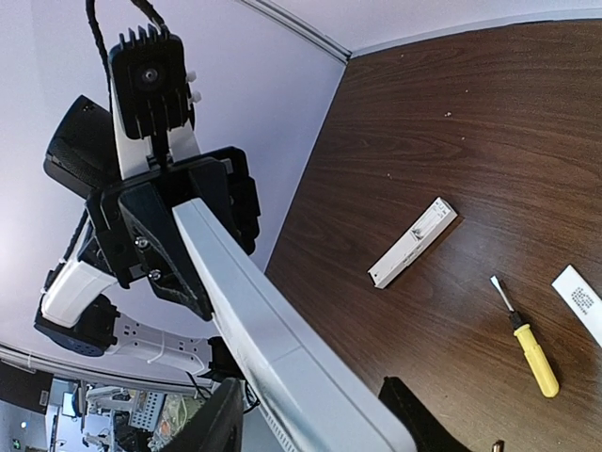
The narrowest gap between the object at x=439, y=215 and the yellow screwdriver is 12 cm.
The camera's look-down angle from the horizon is 32°.
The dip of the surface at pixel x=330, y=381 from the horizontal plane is 52°.
